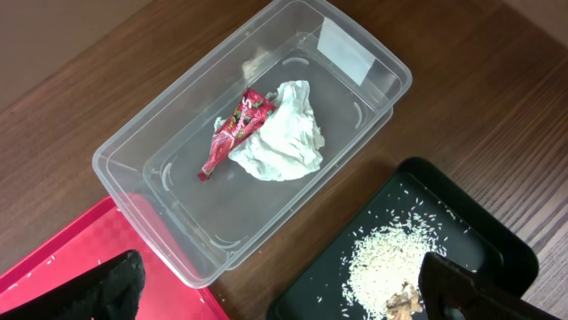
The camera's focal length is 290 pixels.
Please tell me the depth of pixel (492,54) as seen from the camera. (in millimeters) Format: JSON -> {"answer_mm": 431}
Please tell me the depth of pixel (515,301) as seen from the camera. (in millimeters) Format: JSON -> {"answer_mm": 62}
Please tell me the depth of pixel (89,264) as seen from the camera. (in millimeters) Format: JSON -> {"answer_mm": 373}
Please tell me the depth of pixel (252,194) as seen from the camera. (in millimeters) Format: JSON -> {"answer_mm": 388}
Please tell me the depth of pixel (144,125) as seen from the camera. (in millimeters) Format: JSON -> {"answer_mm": 320}
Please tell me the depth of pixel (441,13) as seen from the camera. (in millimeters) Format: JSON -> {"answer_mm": 454}
